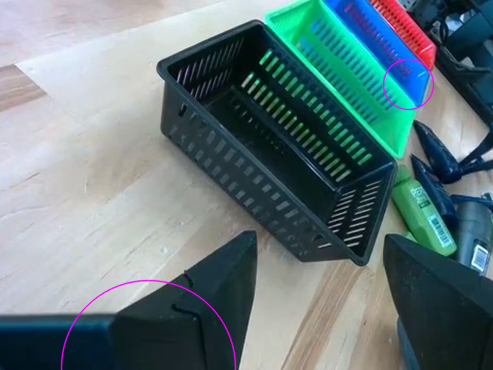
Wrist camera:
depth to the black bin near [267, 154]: 271 mm
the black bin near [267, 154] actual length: 160 mm
